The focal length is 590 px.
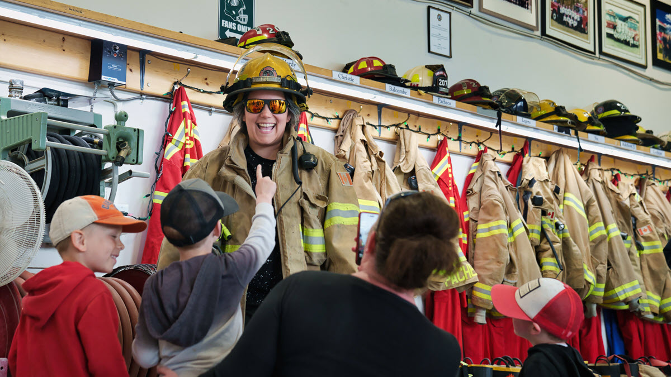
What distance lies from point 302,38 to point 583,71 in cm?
389

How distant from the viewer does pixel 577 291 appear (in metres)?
5.15

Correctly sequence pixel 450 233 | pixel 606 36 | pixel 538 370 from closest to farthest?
pixel 450 233, pixel 538 370, pixel 606 36

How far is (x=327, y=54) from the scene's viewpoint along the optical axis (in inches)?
199

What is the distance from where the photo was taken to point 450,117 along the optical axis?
16.0ft

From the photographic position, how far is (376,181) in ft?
14.9

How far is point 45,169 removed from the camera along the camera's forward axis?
2508mm

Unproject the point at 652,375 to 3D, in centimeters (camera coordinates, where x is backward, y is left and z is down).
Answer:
(-410, -218, 129)

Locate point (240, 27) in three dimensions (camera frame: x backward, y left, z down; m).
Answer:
(-4.61, 0.74, -1.25)

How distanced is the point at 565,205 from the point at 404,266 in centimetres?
459

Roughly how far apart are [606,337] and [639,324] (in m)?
0.34

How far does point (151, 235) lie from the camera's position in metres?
3.54

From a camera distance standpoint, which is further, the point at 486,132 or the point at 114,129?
the point at 486,132

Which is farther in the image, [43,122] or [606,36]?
[606,36]

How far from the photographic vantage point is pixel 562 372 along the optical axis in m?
2.29

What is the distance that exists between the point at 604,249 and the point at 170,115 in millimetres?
3985

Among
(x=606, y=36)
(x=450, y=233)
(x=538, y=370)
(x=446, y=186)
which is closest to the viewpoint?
(x=450, y=233)

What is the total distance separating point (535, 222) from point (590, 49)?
316cm

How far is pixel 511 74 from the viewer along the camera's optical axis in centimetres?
641

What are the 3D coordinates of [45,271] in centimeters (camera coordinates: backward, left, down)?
(-200, 98, 28)

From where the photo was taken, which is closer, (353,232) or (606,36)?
(353,232)

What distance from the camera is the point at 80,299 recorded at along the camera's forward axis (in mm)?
1974

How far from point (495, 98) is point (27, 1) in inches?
153
